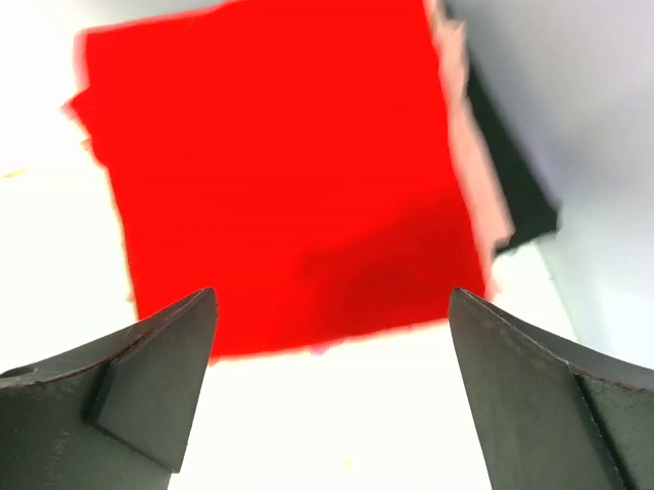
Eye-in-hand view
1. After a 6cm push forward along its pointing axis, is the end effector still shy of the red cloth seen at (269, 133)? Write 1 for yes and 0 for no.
1
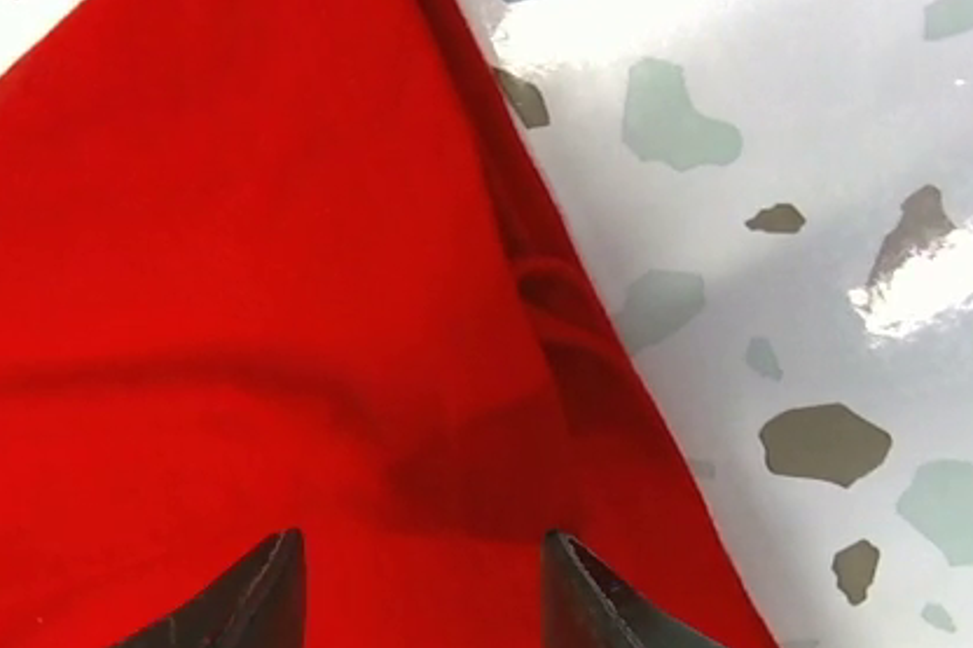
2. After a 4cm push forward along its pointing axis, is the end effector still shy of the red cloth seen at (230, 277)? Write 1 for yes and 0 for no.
1
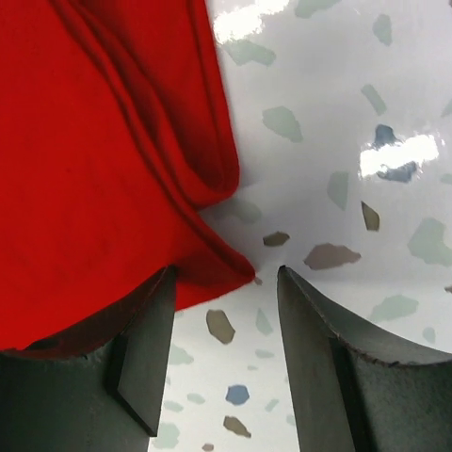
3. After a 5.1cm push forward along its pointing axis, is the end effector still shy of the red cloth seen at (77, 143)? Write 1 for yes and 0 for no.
0
